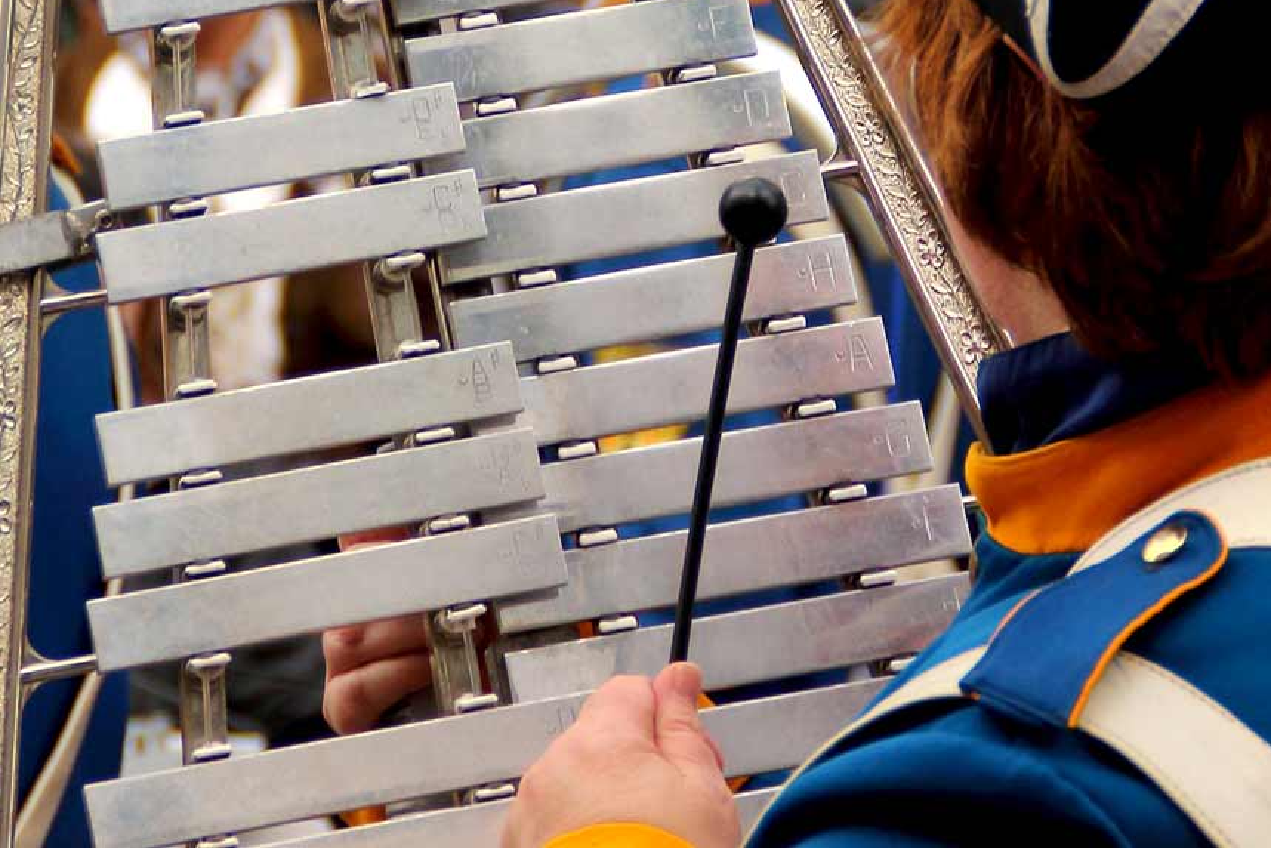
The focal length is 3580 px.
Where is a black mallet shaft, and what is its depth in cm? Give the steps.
Position in the image: (747, 233)
Opposite edges: (676, 659), (756, 179)
Size in the image = sqrt((756 - 676)**2 + (659 - 179)**2) = 487 px
Physical size ~ 20.4 cm
Depth = focal length * physical size / size in the image = 3580 * 20.4 / 487 = 150.0 cm
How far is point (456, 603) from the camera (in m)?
1.576
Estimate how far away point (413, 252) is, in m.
1.604
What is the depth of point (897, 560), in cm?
164.5
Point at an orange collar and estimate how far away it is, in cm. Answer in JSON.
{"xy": [1193, 440], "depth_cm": 141.0}
